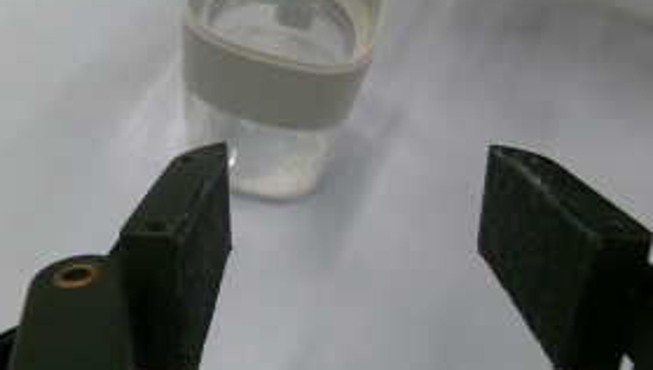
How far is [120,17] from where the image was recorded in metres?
0.30

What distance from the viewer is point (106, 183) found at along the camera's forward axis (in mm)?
245

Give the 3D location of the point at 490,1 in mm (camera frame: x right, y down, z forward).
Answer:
(119, -134, 373)

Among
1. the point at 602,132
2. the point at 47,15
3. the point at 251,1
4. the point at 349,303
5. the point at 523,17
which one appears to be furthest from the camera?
the point at 523,17

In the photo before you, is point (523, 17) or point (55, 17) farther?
point (523, 17)

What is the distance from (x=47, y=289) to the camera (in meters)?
0.07

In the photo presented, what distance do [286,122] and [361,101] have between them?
0.12 metres

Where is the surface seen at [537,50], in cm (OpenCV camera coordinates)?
(14.6, -9.4, 35.7)

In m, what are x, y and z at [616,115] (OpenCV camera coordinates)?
(0.193, -0.046, 0.343)

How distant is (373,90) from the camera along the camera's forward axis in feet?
1.02

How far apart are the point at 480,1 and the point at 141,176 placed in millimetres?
270

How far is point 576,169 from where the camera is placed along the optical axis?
0.31m

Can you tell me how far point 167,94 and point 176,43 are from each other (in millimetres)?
39

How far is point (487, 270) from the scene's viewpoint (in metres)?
0.27

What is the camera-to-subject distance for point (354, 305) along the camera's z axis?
9.58 inches

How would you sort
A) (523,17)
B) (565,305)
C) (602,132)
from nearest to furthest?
1. (565,305)
2. (602,132)
3. (523,17)

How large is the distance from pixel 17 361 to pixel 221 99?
0.15m

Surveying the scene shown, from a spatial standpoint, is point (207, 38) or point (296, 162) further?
point (296, 162)

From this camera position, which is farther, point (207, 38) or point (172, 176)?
point (207, 38)

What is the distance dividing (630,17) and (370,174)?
0.889 ft

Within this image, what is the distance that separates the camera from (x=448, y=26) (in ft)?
1.15

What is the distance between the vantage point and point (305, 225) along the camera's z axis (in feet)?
0.85

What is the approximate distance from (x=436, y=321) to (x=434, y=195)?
0.230 ft
